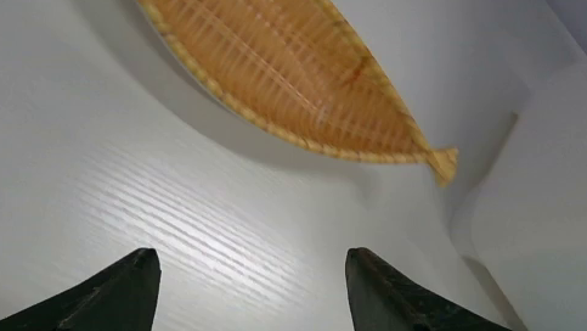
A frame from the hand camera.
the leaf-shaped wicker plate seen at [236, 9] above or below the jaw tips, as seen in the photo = Above.
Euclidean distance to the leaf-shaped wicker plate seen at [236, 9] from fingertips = 186 millimeters.
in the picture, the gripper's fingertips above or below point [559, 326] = Above.
